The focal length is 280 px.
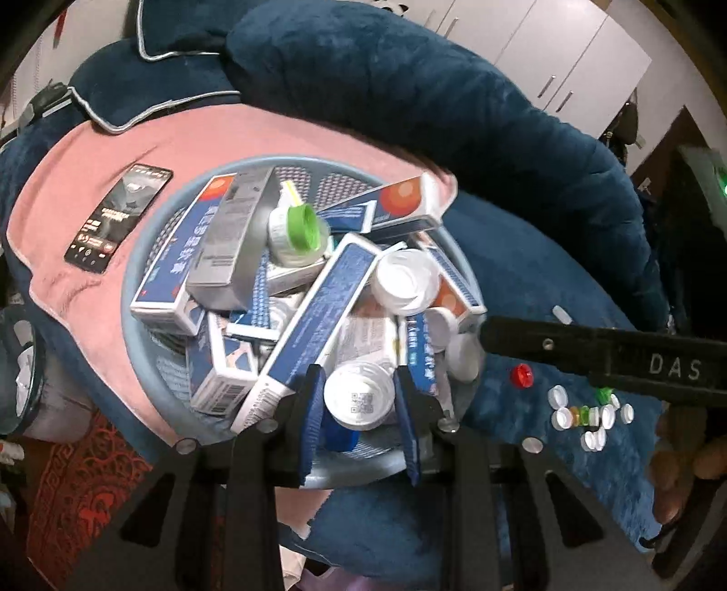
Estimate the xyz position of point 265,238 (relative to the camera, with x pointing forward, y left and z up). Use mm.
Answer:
(156, 57, 38)

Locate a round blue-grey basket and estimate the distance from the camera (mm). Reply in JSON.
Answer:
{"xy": [136, 273], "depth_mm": 123}

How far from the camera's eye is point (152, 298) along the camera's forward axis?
11.1cm

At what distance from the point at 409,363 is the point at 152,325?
13.8 cm

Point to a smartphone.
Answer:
(119, 212)

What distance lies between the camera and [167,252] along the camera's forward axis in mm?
130

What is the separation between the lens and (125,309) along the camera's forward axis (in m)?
0.11

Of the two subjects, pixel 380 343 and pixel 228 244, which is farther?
pixel 380 343

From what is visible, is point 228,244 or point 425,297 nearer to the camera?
point 228,244

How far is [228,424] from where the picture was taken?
0.397ft

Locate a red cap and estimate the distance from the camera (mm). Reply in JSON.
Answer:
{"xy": [521, 376], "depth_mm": 275}

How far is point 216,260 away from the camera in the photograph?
0.392 feet

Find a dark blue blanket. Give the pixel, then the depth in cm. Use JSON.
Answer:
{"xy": [523, 255], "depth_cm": 47.2}

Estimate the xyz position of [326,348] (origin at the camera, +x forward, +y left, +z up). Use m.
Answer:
(0.139, 0.018, -0.023)

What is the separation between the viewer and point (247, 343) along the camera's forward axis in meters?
0.14

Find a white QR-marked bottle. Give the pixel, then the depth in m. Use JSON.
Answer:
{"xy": [359, 396], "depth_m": 0.112}

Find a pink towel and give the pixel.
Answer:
(82, 191)

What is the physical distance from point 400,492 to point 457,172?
0.56 m

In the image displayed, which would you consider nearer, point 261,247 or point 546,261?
point 261,247

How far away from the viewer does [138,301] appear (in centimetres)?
11.0

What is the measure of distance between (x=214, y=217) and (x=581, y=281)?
746mm

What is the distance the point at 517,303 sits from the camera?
0.36m

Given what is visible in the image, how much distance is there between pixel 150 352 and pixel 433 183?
212 millimetres
